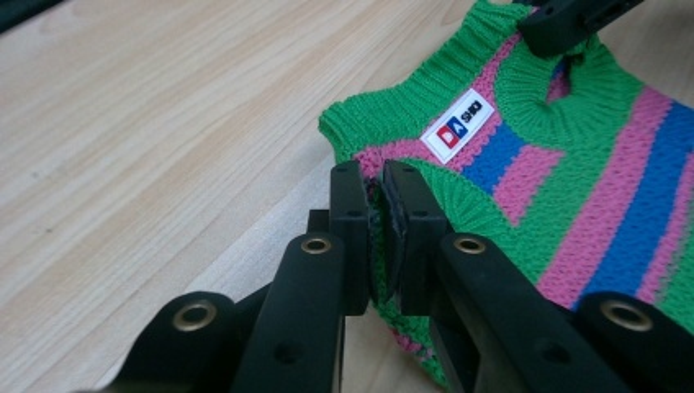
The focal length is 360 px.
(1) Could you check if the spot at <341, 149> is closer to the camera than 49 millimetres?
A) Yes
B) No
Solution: B) No
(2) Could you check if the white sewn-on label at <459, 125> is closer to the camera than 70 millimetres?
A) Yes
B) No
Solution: B) No
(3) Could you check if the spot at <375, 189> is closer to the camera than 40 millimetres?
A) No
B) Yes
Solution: A) No
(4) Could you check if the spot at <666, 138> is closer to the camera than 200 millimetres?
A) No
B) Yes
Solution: B) Yes
